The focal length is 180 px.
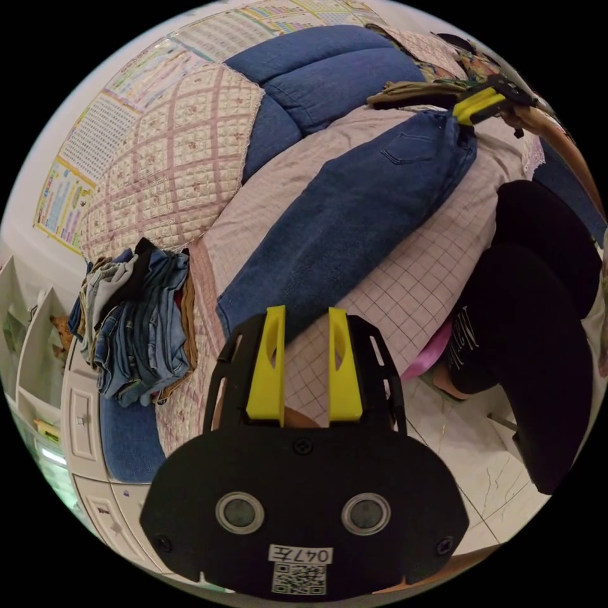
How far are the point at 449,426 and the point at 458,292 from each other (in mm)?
769

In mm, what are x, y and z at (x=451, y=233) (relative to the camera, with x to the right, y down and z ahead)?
(194, -103, 178)

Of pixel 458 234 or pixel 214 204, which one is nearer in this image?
pixel 458 234

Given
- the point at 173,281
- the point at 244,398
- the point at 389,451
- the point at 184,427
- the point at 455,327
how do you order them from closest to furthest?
1. the point at 389,451
2. the point at 244,398
3. the point at 455,327
4. the point at 184,427
5. the point at 173,281

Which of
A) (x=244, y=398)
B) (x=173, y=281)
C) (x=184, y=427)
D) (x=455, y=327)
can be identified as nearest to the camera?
(x=244, y=398)

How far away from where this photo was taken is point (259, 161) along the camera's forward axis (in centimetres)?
51.7

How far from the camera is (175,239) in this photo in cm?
53.9

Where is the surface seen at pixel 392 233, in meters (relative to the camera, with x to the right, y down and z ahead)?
(0.112, -0.101, 0.206)

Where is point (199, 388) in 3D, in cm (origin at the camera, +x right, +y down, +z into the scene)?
(-25.2, 18.1, 34.8)

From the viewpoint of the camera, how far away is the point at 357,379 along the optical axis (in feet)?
0.246

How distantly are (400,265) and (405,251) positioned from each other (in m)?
0.024

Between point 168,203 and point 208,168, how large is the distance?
190 mm

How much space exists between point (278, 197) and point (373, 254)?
344 mm

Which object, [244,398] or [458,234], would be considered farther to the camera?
[458,234]

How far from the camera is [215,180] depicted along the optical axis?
1.576 ft

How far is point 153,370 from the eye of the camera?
32.3 cm

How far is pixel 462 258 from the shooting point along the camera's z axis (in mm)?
166

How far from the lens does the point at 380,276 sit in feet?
0.706

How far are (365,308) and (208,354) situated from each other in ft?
1.123

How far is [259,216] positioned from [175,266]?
0.362m

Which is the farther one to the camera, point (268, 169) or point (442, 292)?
point (268, 169)

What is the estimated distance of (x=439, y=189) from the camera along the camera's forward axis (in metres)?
0.183

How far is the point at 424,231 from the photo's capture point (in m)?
0.199
